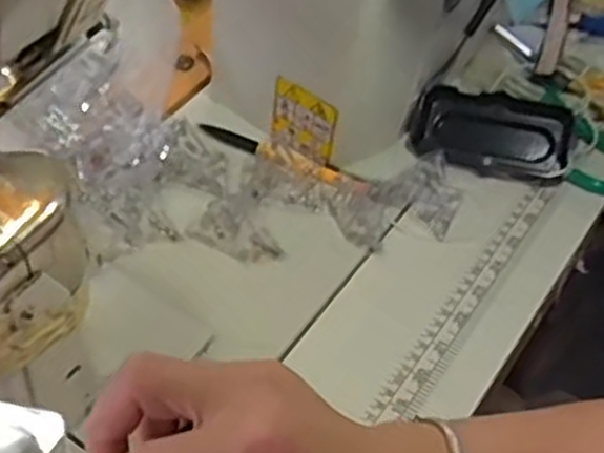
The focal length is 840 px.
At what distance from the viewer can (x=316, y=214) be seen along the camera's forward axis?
0.57 meters

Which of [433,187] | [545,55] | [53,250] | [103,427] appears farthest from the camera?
[545,55]

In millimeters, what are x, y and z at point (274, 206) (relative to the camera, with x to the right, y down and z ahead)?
(-18, -13, 560)

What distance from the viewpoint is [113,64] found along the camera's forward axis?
63.2 cm

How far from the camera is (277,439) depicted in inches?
10.99

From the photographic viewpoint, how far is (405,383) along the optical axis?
492 mm

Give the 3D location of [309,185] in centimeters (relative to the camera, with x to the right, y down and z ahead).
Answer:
(0.5, -2.8, 57.8)

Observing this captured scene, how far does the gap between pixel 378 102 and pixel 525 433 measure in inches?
11.68

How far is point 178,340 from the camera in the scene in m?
0.49

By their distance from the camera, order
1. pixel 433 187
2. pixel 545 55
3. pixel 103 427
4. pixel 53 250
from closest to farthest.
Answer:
pixel 103 427
pixel 53 250
pixel 433 187
pixel 545 55

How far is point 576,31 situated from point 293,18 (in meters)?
0.27

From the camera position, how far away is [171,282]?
52.9 cm

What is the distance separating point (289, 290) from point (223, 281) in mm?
43

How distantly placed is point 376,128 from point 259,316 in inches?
6.35

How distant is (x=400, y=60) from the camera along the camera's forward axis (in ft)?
1.85

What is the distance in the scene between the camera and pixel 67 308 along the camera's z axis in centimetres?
37.6

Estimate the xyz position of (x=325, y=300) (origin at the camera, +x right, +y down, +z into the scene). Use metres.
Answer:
(0.015, 0.048, 0.539)

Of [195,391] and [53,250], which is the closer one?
[195,391]

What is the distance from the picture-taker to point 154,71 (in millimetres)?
626

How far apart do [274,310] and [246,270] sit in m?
0.03

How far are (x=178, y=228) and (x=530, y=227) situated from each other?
0.24m

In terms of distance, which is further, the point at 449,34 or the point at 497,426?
the point at 449,34

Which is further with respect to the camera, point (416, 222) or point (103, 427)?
point (416, 222)
